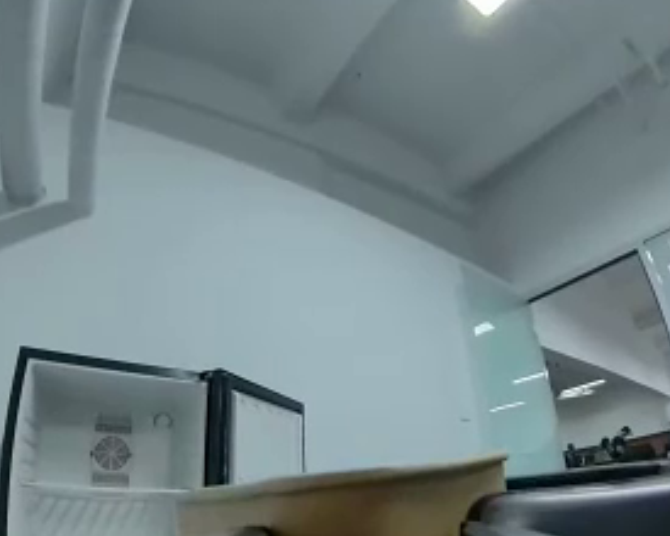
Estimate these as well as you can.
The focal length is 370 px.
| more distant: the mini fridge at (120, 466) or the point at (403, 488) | the mini fridge at (120, 466) |
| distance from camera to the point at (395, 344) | 1.71 m |
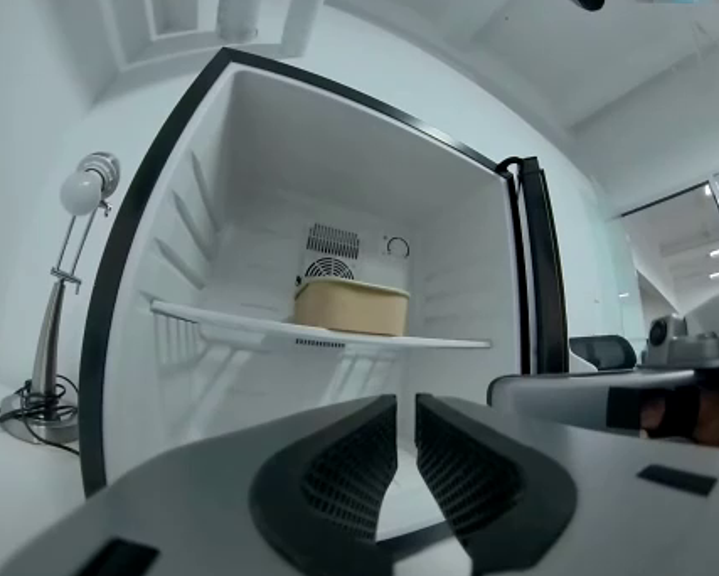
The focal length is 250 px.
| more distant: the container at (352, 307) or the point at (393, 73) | the point at (393, 73) |
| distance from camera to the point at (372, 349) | 0.42 m |
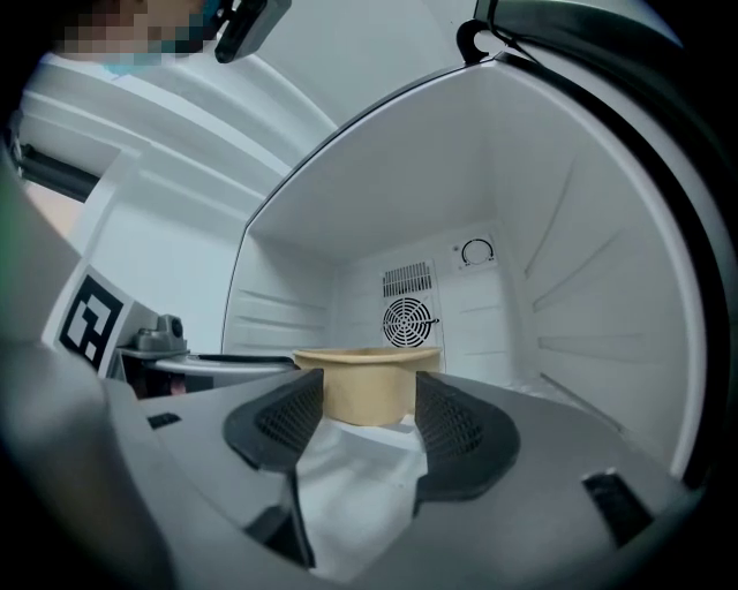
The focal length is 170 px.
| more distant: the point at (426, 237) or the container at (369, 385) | the point at (426, 237) |
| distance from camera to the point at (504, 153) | 0.11 m |
